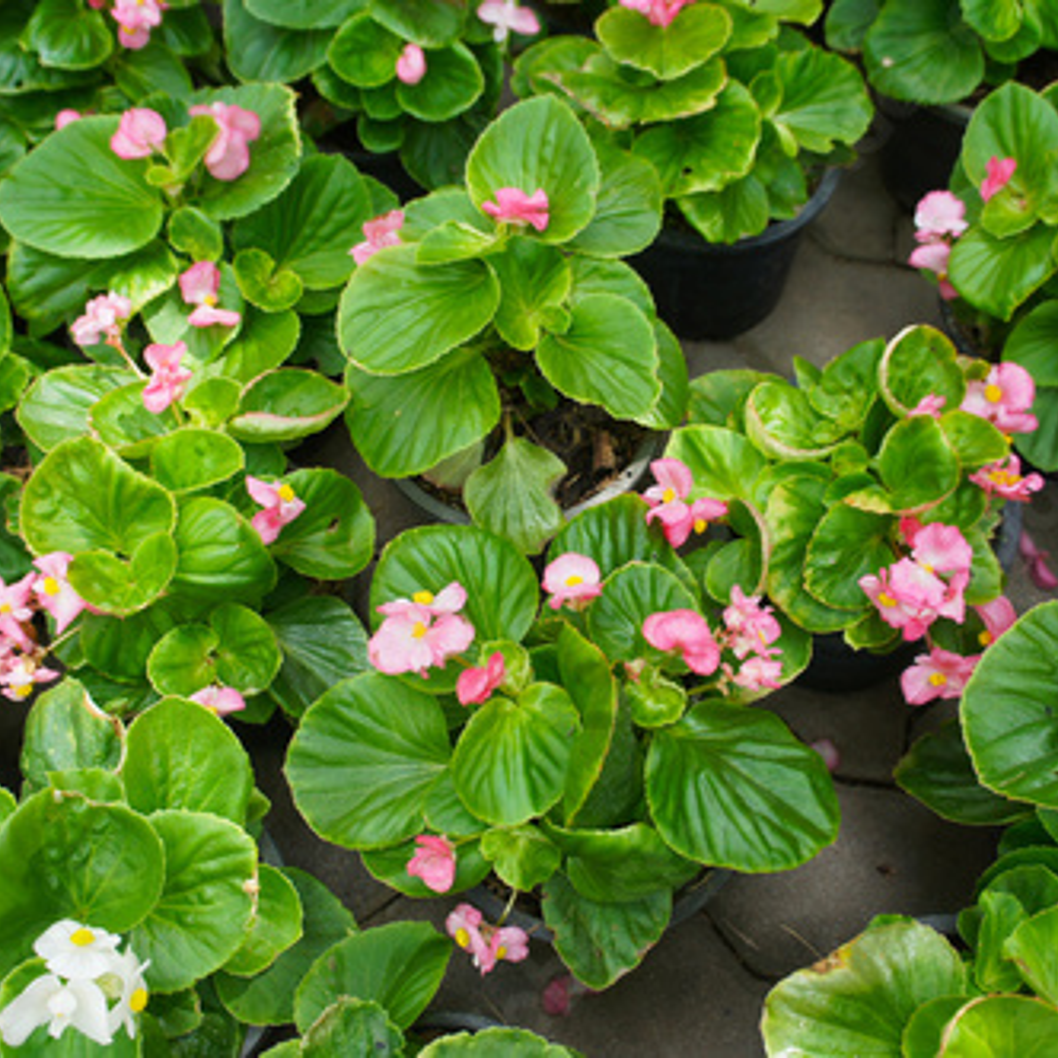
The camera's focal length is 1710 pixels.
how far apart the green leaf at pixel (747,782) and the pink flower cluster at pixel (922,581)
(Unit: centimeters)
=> approx 10.5 centimetres
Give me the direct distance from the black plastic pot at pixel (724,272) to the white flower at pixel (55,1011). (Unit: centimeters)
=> Approximately 54.3 centimetres.
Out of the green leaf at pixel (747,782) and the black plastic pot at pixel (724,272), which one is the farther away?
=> That would be the black plastic pot.
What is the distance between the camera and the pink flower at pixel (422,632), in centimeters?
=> It's roughly 64.5 centimetres from the lens.
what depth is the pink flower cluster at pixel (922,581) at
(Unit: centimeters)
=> Approximately 67.5 centimetres.
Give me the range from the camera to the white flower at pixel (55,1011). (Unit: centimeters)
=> Its depth is about 56.3 centimetres.
